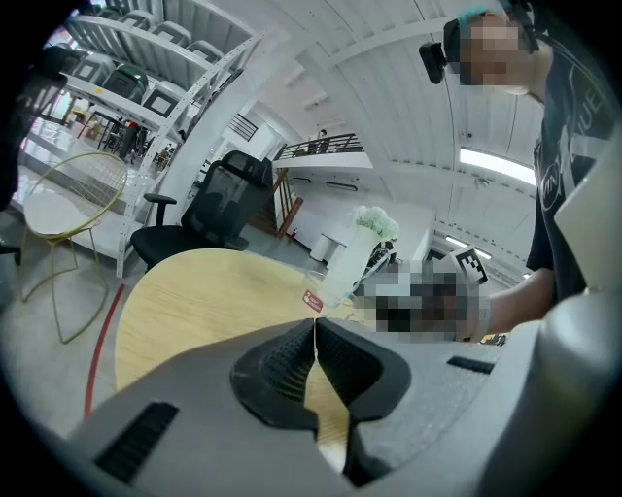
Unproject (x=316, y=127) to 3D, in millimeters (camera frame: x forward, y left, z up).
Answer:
(5841, -187, 5706)

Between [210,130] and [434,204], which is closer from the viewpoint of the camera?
[210,130]

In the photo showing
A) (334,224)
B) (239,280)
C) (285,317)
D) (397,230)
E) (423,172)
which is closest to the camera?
(285,317)

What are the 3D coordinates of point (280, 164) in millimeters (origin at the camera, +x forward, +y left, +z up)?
(5130, 1224, 3189)

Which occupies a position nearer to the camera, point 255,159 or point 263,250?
point 255,159

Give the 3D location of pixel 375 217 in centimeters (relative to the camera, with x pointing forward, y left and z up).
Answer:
(35.3, -16.1, 7.6)

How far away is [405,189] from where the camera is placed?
9.455ft

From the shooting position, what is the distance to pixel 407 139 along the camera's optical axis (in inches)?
66.82

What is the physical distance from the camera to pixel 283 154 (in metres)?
5.664

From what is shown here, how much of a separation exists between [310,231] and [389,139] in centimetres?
325.2

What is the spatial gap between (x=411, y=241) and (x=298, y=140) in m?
6.259

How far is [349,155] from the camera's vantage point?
3092mm

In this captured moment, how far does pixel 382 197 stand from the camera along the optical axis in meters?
3.552

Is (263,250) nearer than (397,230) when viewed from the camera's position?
No

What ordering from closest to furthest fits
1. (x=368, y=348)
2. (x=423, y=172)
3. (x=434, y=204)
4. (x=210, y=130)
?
(x=368, y=348)
(x=210, y=130)
(x=423, y=172)
(x=434, y=204)

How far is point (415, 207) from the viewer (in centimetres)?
300.7

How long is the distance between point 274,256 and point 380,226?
3.623 metres

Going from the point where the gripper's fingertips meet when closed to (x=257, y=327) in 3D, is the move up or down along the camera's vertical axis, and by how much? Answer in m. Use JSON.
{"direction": "down", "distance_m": 0.054}

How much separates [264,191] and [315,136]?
17.194 feet

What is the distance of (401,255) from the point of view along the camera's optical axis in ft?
9.708

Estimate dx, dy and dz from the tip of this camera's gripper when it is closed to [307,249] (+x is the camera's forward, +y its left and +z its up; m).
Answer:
(4.539, 0.160, -0.023)

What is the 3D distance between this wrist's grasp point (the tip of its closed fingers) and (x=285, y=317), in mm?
148

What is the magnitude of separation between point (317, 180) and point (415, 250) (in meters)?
3.810

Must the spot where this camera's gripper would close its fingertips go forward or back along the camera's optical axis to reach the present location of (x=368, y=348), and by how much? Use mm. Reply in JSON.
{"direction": "back", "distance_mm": 46}

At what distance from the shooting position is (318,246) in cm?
407.3

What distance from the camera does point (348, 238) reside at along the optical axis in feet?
12.503

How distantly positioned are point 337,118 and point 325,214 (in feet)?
14.171
